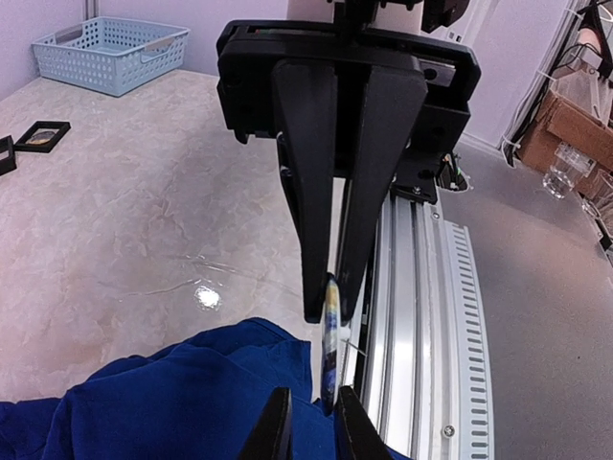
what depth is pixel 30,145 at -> 0.354 m.
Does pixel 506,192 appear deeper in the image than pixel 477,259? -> Yes.
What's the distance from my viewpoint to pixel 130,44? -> 0.622 m.
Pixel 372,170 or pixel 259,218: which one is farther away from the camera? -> Pixel 259,218.
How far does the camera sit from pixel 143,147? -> 0.409 m.
